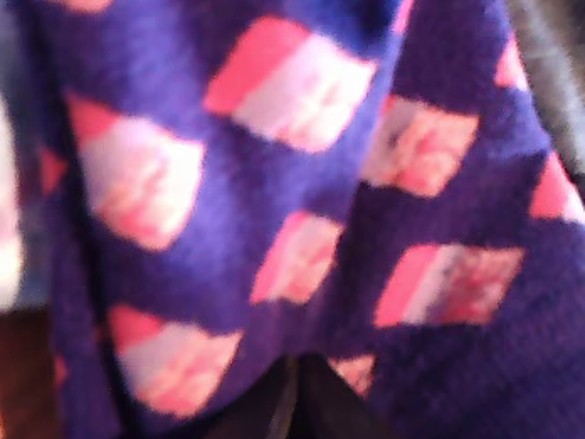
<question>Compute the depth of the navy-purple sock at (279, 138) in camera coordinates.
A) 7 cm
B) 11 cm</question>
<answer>B</answer>
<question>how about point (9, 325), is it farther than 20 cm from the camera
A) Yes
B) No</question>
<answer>B</answer>
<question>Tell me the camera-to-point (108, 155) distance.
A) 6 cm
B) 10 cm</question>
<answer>B</answer>
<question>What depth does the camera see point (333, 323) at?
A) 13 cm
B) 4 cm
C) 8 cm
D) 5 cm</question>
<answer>A</answer>
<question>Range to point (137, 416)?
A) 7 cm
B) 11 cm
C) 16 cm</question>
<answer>B</answer>
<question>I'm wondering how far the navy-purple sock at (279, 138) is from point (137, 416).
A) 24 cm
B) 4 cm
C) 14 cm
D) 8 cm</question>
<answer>B</answer>
